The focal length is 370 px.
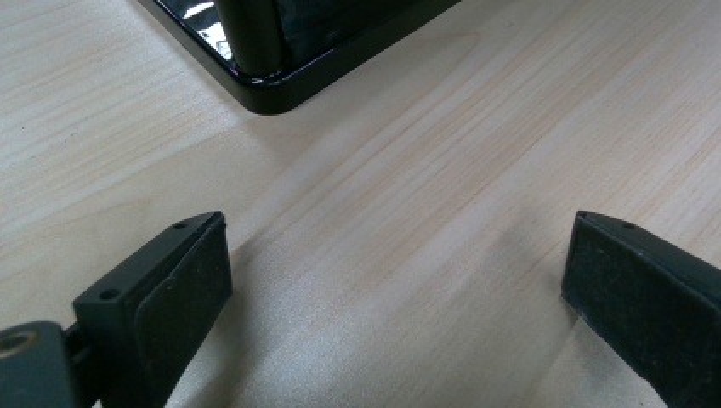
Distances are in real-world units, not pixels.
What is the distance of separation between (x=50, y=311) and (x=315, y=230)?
7.2 cm

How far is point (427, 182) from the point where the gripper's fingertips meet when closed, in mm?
18

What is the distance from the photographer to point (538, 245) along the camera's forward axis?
105 millimetres

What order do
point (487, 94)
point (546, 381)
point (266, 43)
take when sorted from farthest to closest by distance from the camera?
1. point (487, 94)
2. point (266, 43)
3. point (546, 381)

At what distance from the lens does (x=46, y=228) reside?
4.18 inches

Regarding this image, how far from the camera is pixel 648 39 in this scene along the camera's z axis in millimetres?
143

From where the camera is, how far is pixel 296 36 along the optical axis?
12.5 cm

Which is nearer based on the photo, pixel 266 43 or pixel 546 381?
pixel 546 381

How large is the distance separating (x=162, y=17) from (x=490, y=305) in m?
0.153

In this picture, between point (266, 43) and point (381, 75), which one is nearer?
point (266, 43)

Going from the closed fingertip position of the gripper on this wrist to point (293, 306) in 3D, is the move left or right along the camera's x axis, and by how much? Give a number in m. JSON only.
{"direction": "left", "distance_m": 0.027}

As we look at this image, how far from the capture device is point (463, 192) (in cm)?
11.2

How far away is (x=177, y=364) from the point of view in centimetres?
6.7

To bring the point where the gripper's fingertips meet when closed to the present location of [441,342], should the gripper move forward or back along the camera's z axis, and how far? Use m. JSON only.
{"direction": "back", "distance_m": 0.020}

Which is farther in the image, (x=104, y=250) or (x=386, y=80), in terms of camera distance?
(x=386, y=80)

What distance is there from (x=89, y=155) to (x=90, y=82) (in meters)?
0.033

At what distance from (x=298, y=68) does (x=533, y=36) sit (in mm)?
94

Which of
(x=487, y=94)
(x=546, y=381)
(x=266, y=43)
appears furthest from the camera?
(x=487, y=94)

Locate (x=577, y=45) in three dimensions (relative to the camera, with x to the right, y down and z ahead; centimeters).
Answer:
(8.4, -6.2, 14.2)

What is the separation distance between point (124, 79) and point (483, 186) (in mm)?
131

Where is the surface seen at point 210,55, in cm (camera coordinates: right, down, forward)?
(-5.1, -5.0, 12.4)

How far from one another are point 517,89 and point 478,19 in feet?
0.125

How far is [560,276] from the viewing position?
10.1 centimetres

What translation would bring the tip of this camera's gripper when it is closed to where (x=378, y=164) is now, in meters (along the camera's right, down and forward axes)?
(-0.004, -0.020, 0.003)

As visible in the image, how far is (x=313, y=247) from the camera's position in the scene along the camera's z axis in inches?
4.11

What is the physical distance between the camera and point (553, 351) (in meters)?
0.092

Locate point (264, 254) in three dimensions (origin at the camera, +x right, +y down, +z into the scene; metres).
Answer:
(-0.027, 0.014, 0.104)
